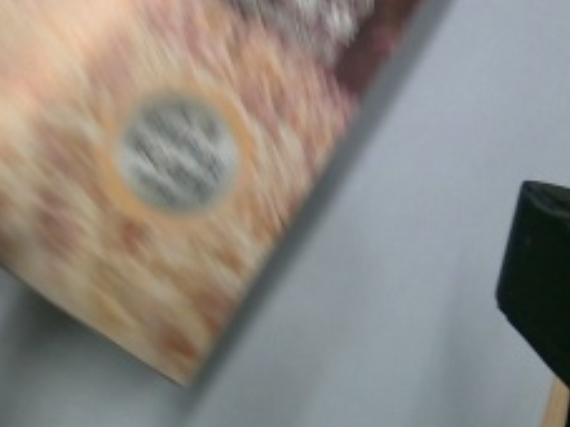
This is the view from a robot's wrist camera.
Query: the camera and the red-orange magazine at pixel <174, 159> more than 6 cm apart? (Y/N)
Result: Y.
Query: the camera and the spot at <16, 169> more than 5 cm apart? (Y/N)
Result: Y.
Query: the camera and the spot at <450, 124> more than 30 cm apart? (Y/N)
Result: N.
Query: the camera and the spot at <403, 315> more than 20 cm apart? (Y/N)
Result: N.
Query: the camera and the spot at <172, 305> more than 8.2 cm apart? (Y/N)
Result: Y.
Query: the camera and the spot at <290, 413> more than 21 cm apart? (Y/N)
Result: N.
